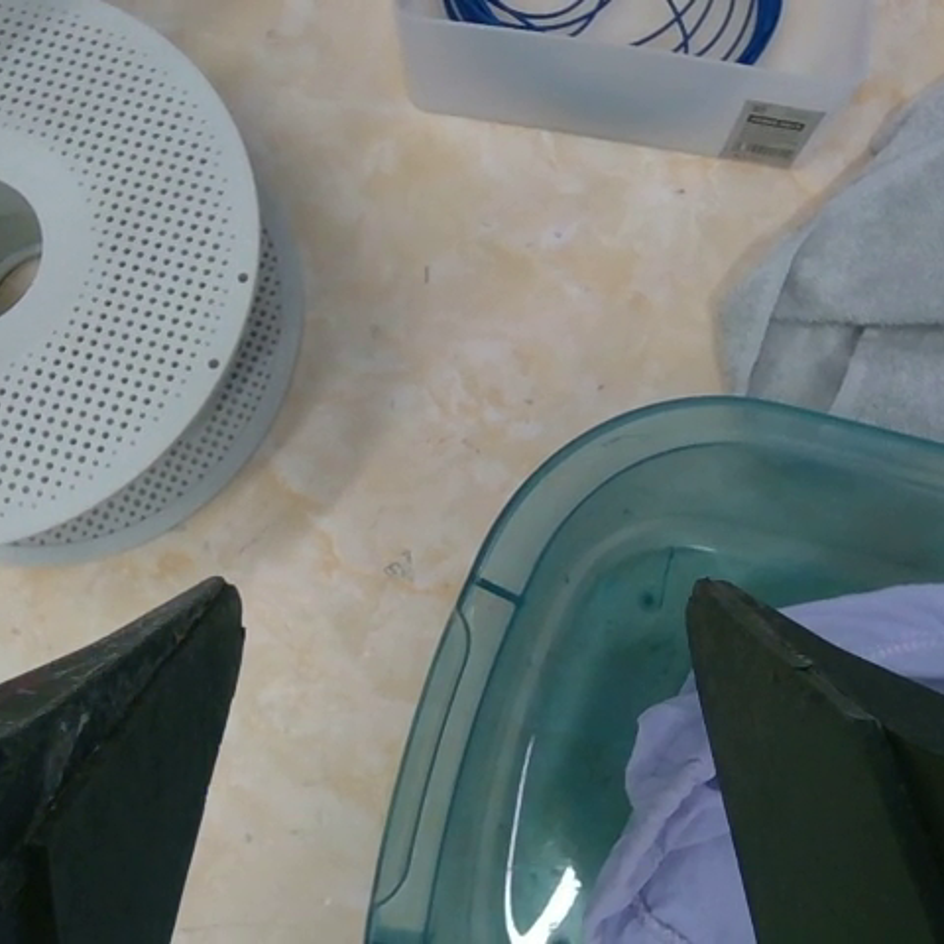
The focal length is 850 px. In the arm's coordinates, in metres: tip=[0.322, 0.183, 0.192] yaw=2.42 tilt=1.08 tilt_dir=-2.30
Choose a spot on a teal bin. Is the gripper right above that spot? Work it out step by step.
Teal bin: at (777, 500)
Where the gripper would land: (469, 621)
Error right in the picture ≈ 0.109 m
Error up in the picture ≈ 0.045 m
Picture right, in the arm's axes = (cos(yaw), sin(yaw)) = (cos(2.42), sin(2.42)) = (-0.751, 0.661)
Picture up, in the arm's axes = (-sin(yaw), cos(yaw)) = (-0.661, -0.751)
Move = error right * picture right + error up * picture up = 0.109 * (-0.751, 0.661) + 0.045 * (-0.661, -0.751) = (-0.112, 0.038) m
Goal = tip + move = (0.322, 0.183) + (-0.112, 0.038) = (0.210, 0.221) m
Length of the move = sqrt((-0.112)^2 + 0.038^2) = 0.118 m
Lined up (within 0.02 m)? 0.118 >= 0.02, so no
